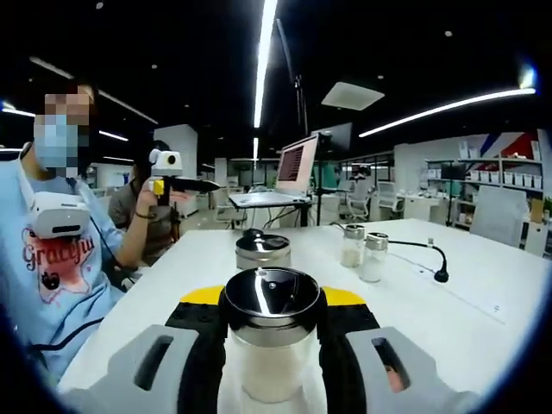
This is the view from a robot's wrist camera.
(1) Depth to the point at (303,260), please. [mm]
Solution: Approximately 418 millimeters
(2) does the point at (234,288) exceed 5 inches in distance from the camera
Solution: No
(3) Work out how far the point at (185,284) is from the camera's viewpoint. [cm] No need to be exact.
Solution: Approximately 29 centimeters
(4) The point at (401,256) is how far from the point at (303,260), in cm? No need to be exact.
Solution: Approximately 27 centimeters
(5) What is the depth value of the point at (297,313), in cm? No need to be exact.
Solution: Approximately 7 centimeters
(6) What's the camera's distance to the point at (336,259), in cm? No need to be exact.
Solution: Approximately 41 centimeters
